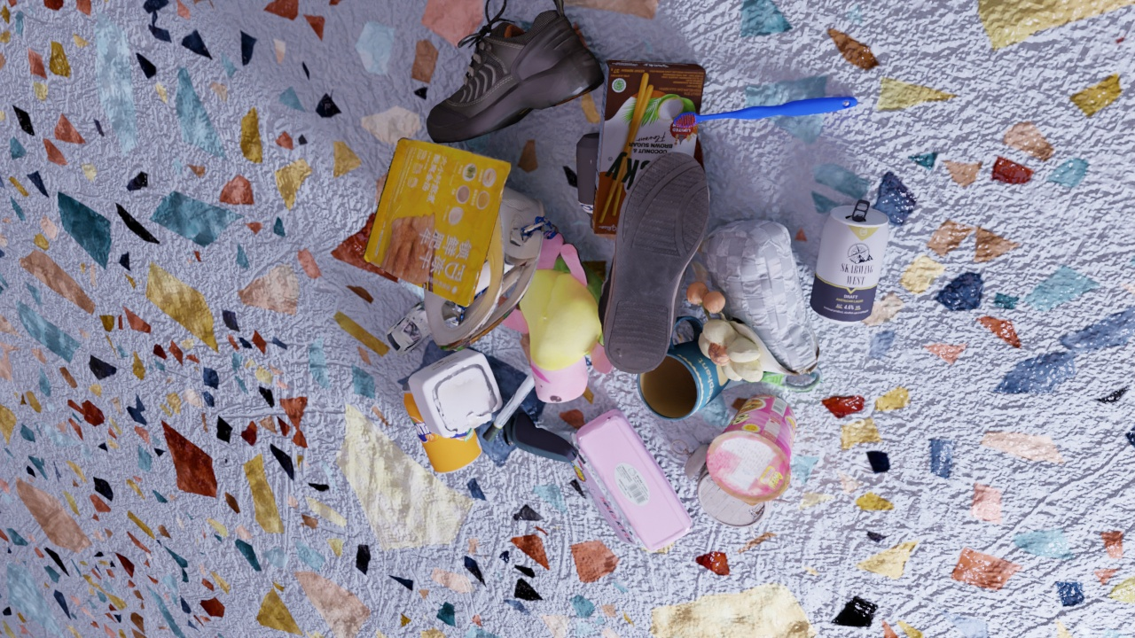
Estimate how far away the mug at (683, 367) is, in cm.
96.1
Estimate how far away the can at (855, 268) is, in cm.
84.9
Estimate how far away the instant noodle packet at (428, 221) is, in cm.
94.0
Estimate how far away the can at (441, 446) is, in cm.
120.7
